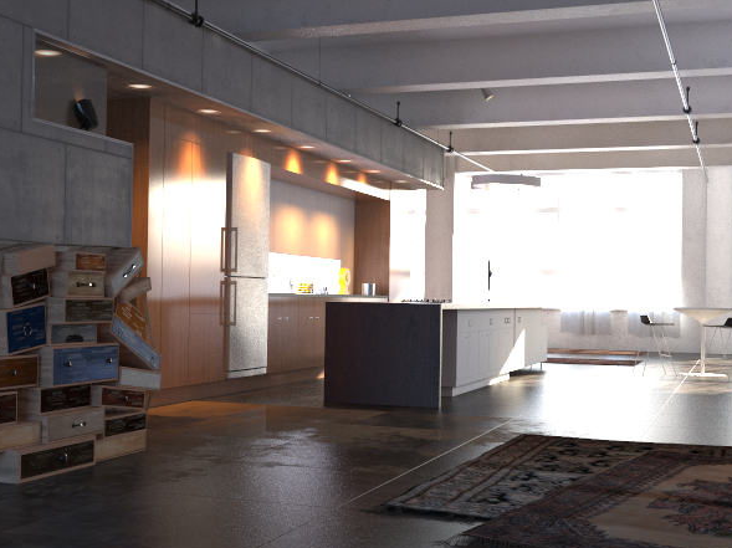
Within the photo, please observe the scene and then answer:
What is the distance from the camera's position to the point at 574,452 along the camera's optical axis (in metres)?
7.19

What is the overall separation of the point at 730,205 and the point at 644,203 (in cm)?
167

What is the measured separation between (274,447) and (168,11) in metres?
3.75

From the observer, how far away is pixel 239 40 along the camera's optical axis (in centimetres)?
983

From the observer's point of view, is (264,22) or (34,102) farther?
(264,22)

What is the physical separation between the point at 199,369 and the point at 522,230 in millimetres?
14384

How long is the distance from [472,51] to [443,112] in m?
3.12

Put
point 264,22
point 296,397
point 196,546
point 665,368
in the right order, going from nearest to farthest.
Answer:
point 196,546 → point 264,22 → point 296,397 → point 665,368

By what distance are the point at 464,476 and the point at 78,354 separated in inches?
91.1

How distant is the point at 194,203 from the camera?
33.8 ft

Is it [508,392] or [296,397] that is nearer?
[296,397]

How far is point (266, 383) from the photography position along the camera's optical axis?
39.7 feet

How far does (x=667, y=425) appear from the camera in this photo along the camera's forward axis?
910 cm

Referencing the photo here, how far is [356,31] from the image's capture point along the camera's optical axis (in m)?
10.2

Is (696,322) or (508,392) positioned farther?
(696,322)

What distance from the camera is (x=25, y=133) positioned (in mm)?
7038

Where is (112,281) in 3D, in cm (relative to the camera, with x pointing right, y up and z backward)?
(-153, -5, -658)

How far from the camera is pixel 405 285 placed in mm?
16926

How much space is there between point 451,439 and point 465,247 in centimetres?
1658

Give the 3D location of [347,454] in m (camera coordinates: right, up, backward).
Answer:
(-0.12, -1.15, -7.03)

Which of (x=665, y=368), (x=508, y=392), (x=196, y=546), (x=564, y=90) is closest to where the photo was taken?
(x=196, y=546)

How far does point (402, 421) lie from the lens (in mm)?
8954

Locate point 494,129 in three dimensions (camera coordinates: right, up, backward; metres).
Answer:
(2.11, 2.38, -18.37)
